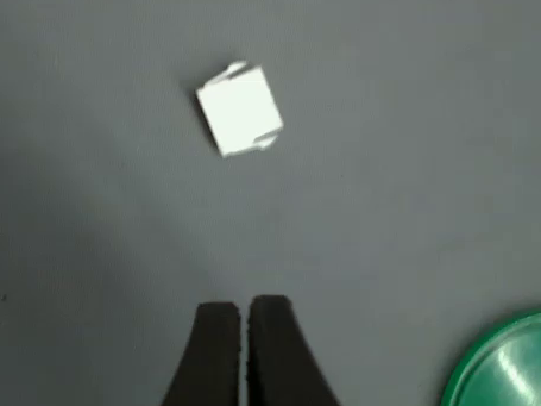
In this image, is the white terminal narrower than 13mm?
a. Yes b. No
b
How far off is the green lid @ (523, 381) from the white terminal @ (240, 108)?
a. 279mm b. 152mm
b
